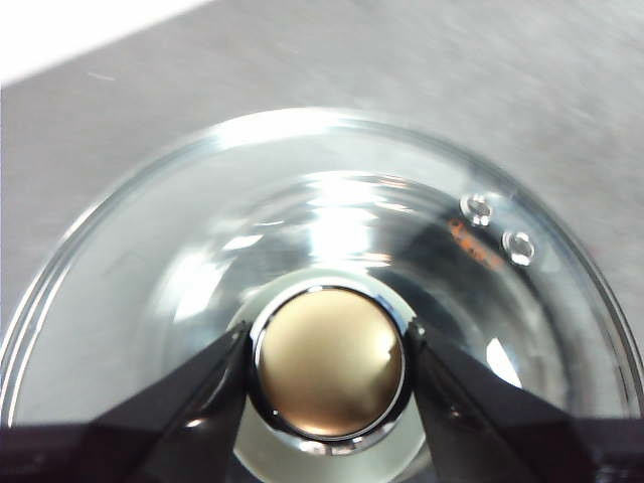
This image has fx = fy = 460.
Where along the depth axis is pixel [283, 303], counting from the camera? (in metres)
0.117 metres
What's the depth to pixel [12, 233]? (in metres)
0.433 metres
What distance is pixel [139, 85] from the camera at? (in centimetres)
52.7 centimetres
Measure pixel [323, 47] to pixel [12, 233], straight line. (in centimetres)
39.1 centimetres
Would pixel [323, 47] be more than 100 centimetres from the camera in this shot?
no
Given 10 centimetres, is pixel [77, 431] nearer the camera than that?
yes
